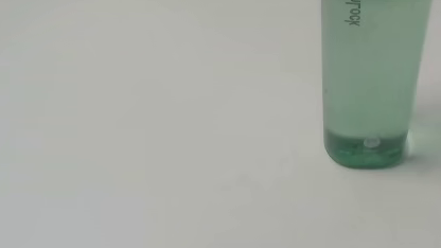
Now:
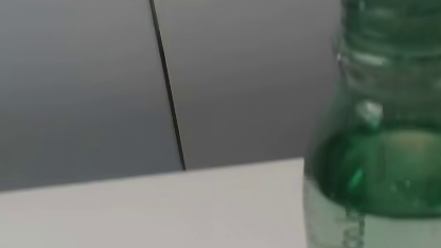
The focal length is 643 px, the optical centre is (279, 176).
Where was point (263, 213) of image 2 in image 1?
[295, 1]
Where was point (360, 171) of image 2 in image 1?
out of view
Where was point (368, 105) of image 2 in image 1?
out of view
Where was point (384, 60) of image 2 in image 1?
out of view
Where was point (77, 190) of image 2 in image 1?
out of view
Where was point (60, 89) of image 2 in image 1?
out of view
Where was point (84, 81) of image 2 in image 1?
out of view
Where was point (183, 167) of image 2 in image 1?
out of view
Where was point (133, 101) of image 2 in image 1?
out of view
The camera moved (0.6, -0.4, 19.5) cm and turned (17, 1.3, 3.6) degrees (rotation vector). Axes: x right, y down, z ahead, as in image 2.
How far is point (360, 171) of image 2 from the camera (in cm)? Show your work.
In image 1: out of view, so can't triangulate
Depth ≈ 16.9 cm
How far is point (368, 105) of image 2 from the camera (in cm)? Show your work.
In image 1: out of view, so can't triangulate
Depth ≈ 16.3 cm
